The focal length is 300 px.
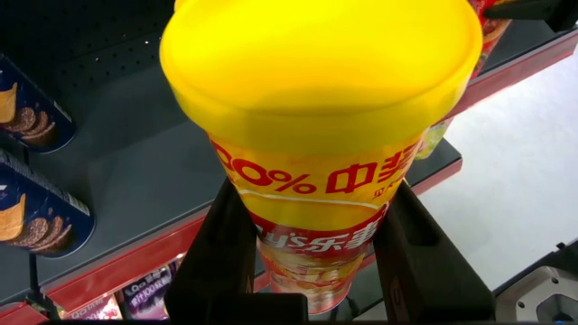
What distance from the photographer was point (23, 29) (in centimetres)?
38.3

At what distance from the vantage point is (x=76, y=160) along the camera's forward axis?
0.394 m

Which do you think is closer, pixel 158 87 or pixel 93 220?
pixel 93 220

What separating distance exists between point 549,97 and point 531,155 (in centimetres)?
45.2

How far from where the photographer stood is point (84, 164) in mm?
389

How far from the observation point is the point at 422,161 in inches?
33.48

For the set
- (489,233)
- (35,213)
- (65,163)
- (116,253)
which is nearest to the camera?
(35,213)

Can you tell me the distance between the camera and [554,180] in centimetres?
143.2

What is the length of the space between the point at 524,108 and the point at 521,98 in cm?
7.5

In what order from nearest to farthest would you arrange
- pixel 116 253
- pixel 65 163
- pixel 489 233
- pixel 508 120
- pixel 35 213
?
1. pixel 35 213
2. pixel 116 253
3. pixel 65 163
4. pixel 489 233
5. pixel 508 120

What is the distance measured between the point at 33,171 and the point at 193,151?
16.4 cm

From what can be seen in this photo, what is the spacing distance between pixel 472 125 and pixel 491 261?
726 mm

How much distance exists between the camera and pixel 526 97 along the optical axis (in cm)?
166.8

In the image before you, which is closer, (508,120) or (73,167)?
(73,167)

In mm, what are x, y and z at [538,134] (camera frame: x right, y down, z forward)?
(1330, -178, 1551)

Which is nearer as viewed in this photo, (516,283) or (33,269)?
(33,269)

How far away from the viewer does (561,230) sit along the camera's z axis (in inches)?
51.23

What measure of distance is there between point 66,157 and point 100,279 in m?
0.179

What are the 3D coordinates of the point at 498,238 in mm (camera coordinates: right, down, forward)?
(936, 309, 1298)

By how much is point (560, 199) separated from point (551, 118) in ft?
1.626

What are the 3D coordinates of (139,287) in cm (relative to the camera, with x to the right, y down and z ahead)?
(-33.3, 27.0, 67.4)

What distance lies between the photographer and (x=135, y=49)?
0.460 meters

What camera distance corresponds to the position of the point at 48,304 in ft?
1.045
